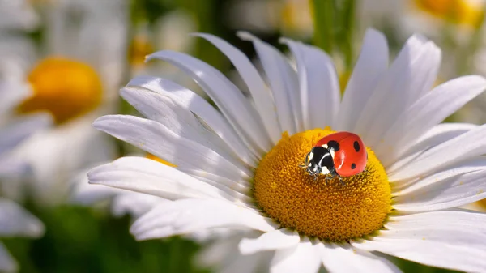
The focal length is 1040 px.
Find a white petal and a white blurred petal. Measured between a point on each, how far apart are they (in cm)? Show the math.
White petal: at (168, 144), depth ≈ 11.3 cm
White blurred petal: at (197, 218), depth ≈ 10.1 cm
Difference in the image plane ≈ 0.8 cm
Depth difference = 11.3 − 10.1 = 1.2 cm
Total distance = √(difference in the image plane² + depth difference²) = √(0.8² + 1.2²) = 1.4 cm
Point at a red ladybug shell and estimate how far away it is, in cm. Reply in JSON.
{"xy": [347, 152], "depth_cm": 11.5}
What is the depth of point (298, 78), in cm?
13.3
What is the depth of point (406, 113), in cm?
12.8
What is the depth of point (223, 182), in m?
0.119
